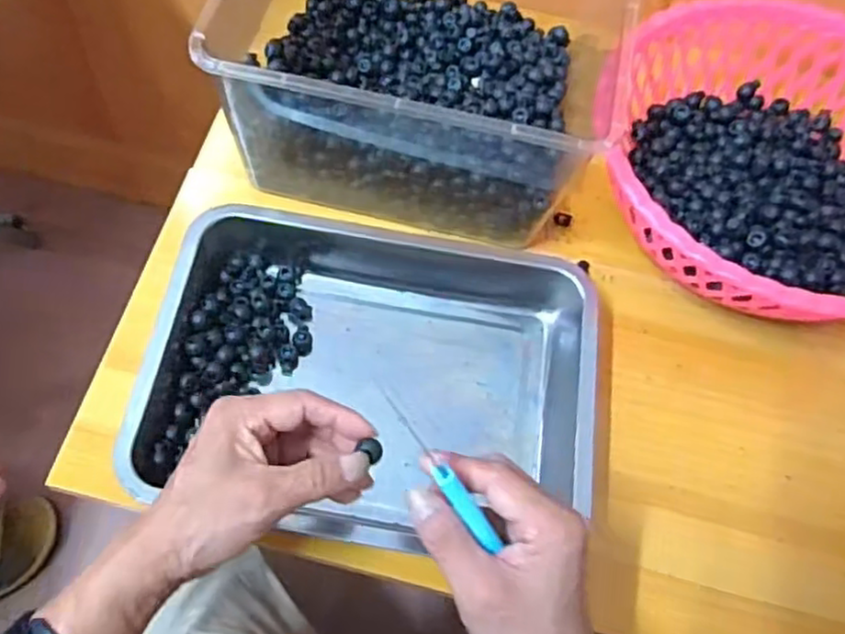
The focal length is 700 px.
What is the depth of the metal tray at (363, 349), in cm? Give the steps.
Endpoints: (144, 349), (596, 425)
Actual size ≈ 34.0 cm
Size in the image = √((596 − 144)² + (425 − 349)²) = 458 px
Distance = focal length × actual size / size in the image = 700 × 34.0 / 458 = 52.0 cm
